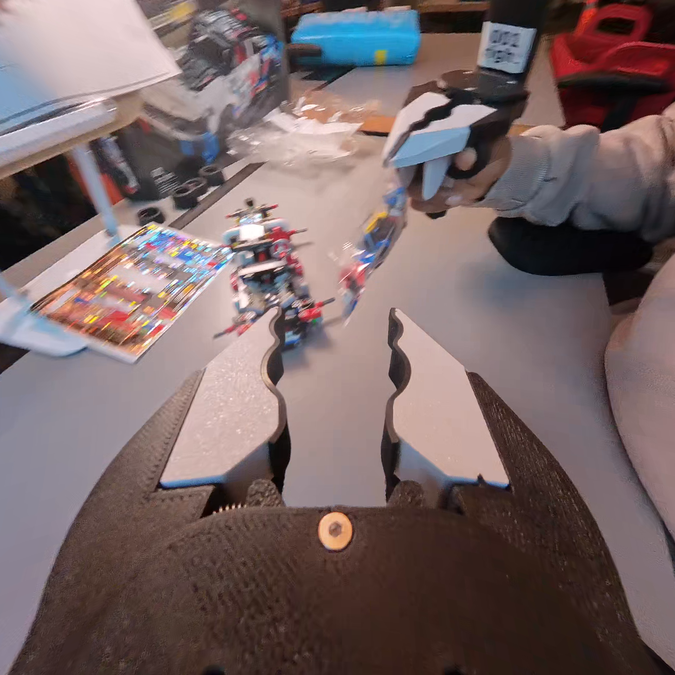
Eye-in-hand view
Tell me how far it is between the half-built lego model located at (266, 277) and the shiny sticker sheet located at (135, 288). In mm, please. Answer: approx. 181 millimetres
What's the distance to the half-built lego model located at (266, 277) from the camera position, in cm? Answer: approx. 31.8 centimetres
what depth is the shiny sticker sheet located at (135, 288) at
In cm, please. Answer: approx. 35.8 centimetres
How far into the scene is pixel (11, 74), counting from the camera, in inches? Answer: approx. 9.4 inches
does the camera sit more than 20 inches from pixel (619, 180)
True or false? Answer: false
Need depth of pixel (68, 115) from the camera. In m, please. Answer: approx. 0.267 metres
